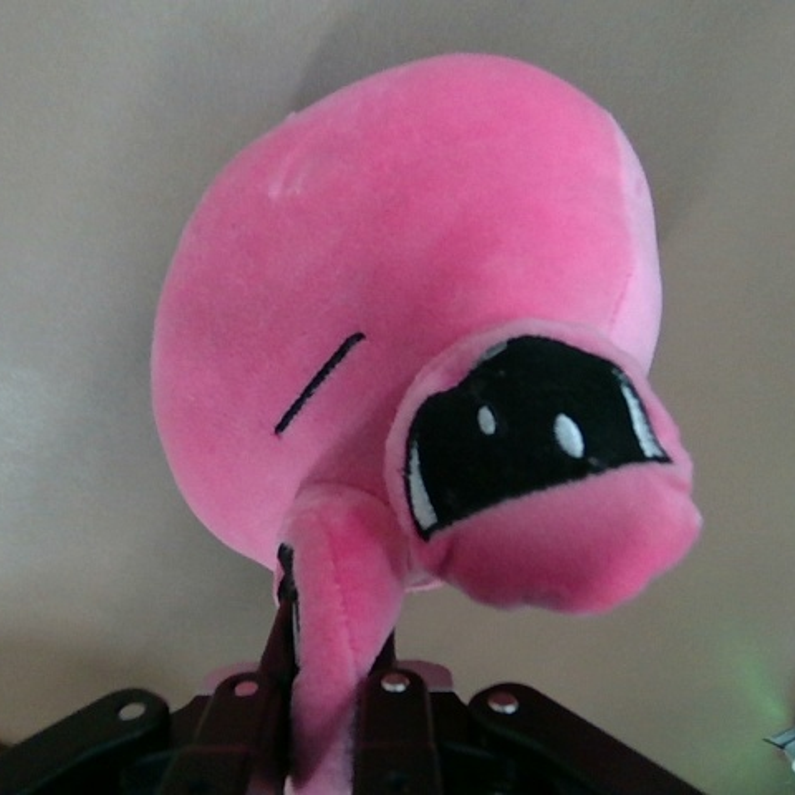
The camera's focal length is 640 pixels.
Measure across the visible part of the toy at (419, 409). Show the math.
Actual size: about 14.2 cm
Edges: (187, 500), (658, 317)
Apparent size = sqrt((658 - 187)^2 + (500 - 317)^2) = 505 px
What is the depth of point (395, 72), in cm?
17.6
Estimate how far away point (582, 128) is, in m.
0.166
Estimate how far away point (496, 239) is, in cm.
15.9
